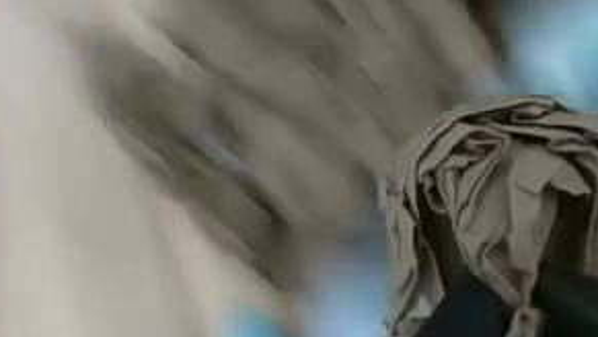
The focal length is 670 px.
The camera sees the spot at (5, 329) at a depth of 9.4 inches.
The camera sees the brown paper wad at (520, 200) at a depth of 4.0 inches.
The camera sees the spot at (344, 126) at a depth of 6.9 inches.
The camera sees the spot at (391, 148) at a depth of 6.6 inches.
